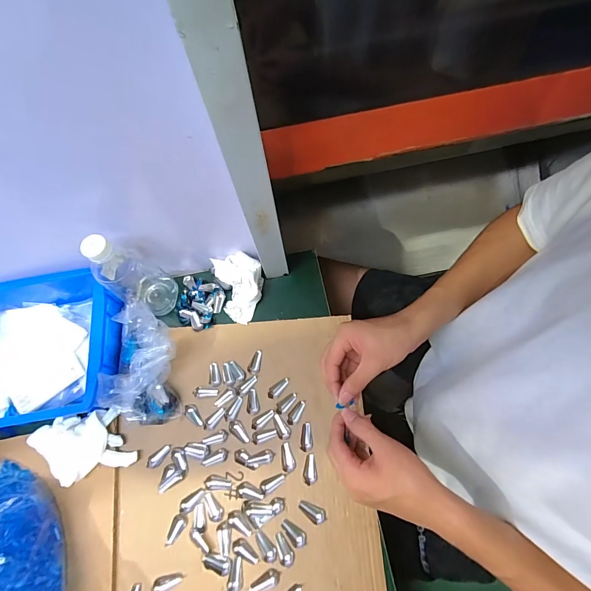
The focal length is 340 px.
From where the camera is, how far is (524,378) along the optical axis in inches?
11.92

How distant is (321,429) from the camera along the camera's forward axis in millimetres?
490

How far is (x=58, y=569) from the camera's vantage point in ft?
1.387

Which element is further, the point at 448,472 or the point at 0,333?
the point at 0,333

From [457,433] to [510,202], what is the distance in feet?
2.613

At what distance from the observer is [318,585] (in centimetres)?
42.5

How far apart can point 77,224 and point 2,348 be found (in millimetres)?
283

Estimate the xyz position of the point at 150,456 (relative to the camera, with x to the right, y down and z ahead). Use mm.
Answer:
(-203, 226, 489)

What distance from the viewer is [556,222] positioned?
366 millimetres

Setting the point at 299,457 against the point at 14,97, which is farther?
the point at 299,457

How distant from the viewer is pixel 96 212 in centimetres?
42.5

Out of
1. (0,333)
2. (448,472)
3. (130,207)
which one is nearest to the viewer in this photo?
(130,207)

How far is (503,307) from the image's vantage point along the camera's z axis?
353 millimetres

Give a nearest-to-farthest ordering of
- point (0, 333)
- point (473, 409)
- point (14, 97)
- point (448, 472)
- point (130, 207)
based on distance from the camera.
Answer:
point (14, 97) < point (473, 409) < point (130, 207) < point (448, 472) < point (0, 333)

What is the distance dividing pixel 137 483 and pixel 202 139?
1.492 feet

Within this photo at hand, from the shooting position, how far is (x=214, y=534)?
1.476 ft

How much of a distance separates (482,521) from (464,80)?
0.603 m

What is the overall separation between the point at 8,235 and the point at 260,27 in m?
0.667

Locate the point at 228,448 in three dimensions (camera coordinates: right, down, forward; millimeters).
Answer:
(-94, 213, 488)

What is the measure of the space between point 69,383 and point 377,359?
467 millimetres

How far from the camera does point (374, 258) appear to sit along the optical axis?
3.190 ft

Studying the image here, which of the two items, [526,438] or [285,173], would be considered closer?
[526,438]

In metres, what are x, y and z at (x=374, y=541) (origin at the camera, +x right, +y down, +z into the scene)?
(0.100, 0.310, 0.442)
